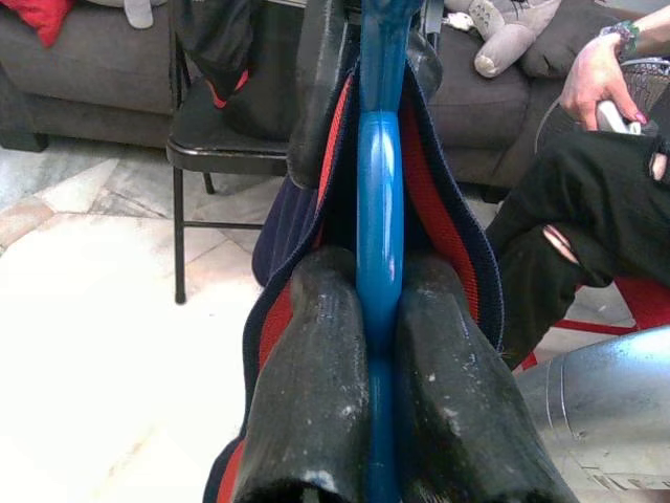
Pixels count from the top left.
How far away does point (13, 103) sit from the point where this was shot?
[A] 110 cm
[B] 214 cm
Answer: [A] 110 cm
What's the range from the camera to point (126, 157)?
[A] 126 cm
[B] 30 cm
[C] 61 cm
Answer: [A] 126 cm
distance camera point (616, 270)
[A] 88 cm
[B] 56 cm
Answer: [B] 56 cm
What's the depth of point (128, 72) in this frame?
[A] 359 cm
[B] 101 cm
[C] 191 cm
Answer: [B] 101 cm
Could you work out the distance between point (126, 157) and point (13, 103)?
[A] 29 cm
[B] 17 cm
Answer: [A] 29 cm
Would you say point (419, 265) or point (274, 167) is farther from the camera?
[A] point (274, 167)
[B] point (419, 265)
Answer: [A] point (274, 167)
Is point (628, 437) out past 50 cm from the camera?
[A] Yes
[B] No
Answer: [B] No
